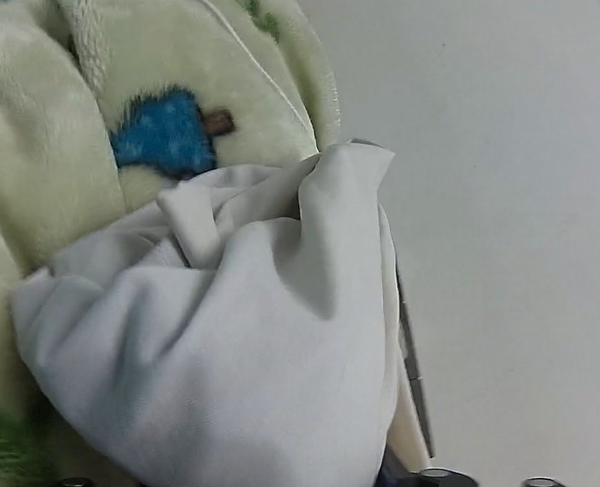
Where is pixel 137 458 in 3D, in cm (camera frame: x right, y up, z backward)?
(-3.1, -3.9, -8.1)

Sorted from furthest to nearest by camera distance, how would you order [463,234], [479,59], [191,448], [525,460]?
[479,59], [463,234], [525,460], [191,448]

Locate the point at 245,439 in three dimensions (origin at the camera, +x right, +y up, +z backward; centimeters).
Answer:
(-1.0, -3.6, -8.3)

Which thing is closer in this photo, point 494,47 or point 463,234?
point 463,234

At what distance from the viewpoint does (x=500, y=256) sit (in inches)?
21.16

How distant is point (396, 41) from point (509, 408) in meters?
0.567

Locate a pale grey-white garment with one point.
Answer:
[242,340]

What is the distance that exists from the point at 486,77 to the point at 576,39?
19.4 cm

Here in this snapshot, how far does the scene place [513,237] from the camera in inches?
21.35

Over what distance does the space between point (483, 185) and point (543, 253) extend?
0.115 m

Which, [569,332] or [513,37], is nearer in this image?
[569,332]

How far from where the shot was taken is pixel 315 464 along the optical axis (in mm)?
86

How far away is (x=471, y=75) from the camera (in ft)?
2.150

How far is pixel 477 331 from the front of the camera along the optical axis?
20.03 inches

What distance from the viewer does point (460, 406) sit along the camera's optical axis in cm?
48.0

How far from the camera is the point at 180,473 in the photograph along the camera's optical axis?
8.1 centimetres

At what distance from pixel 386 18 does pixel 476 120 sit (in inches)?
10.33

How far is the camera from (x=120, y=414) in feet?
0.269
